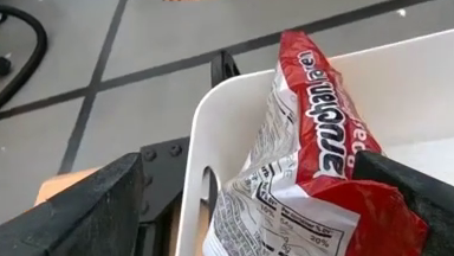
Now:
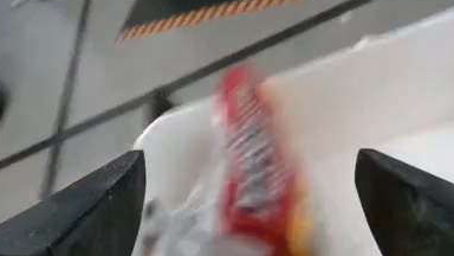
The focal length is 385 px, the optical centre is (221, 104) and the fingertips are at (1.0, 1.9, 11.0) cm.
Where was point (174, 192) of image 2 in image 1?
[227, 163]
